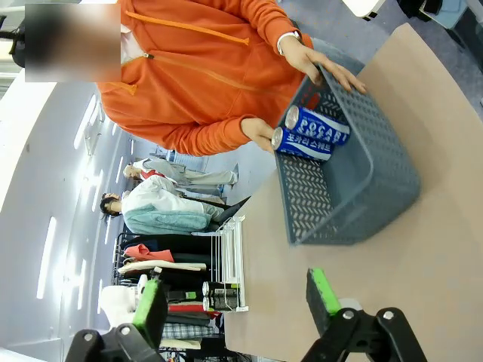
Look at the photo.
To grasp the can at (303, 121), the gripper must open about 5 cm.
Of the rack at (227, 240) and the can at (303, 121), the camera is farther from the rack.
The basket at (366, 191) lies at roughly 34 cm from the camera.
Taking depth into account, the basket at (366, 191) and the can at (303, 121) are 22 cm apart.
